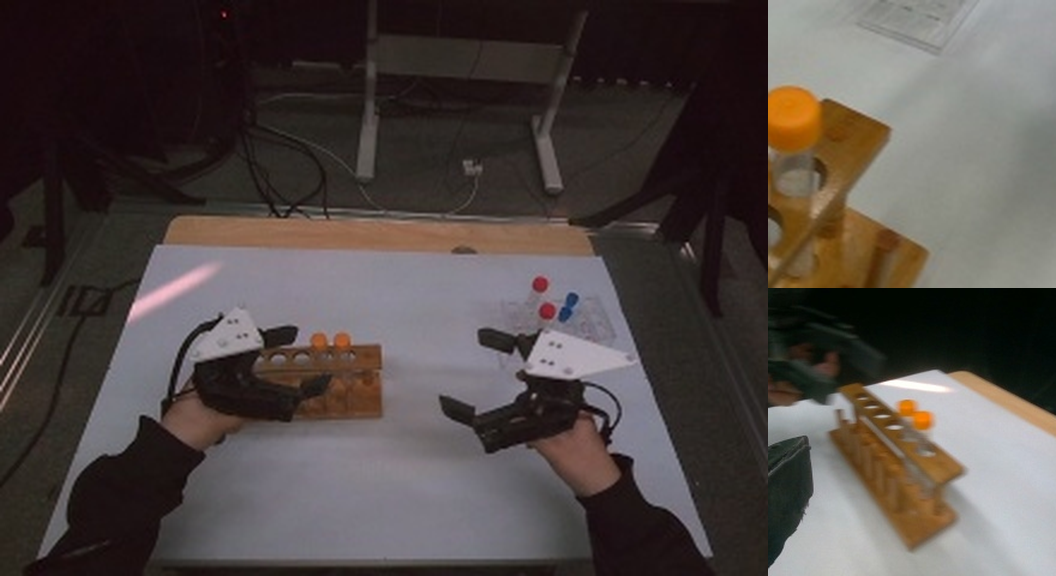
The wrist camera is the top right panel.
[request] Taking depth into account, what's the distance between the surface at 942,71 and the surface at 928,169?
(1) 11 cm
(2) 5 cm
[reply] 1
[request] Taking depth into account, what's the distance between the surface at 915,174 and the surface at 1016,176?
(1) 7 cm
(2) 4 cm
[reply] 1
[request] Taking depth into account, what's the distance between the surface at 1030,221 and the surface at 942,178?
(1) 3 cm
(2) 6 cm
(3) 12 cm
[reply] 2
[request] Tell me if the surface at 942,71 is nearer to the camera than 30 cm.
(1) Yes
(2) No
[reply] 2
